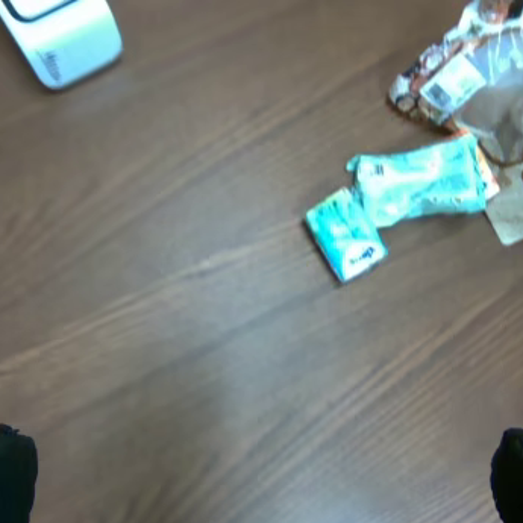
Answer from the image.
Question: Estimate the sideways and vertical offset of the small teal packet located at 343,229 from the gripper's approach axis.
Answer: right by 7.8 centimetres, down by 9.4 centimetres

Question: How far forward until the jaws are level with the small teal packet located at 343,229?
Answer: 36.4 centimetres

